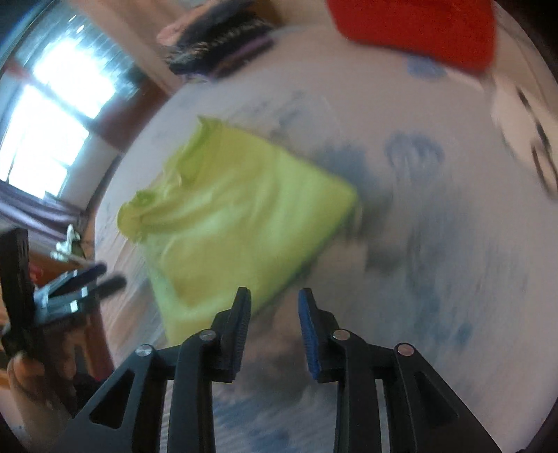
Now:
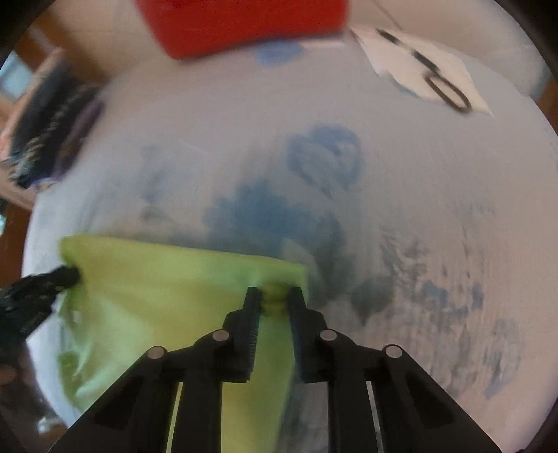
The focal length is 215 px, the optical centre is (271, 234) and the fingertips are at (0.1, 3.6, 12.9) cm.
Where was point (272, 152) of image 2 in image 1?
[379, 134]
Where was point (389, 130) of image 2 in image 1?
[472, 164]
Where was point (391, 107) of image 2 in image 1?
[485, 150]
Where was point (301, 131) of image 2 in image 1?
[407, 132]
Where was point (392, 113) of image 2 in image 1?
[483, 154]
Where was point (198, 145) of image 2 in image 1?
[332, 106]
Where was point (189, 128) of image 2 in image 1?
[332, 93]
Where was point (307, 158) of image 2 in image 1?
[401, 152]
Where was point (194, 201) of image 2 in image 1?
[310, 139]
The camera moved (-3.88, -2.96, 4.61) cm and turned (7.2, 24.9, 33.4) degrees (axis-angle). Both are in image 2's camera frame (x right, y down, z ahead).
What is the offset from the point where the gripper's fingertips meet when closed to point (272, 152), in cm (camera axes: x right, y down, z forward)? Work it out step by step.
In image 1: (379, 134)
Lens distortion: too large to triangulate
Estimated depth ≈ 15.2 cm
Right of the camera ≈ 0.1 cm
Down from the camera ≈ -6.1 cm
From the fingertips = (right, down, depth) - fingertips = (0.1, -6.1, 15.2) - (0.1, 3.6, 12.9) = (0.0, -9.7, 2.3) cm
Between the fingers? no
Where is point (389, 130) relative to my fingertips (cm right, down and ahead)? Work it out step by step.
In image 1: (472, 164)
Lens distortion: too large to triangulate
Estimated depth ≈ 13.6 cm
Right of the camera ≈ 9.3 cm
Down from the camera ≈ -8.2 cm
From the fingertips = (right, down, depth) - fingertips = (9.3, -8.2, 13.6) - (0.1, 3.6, 12.9) = (9.2, -11.8, 0.7) cm
Between the fingers? no
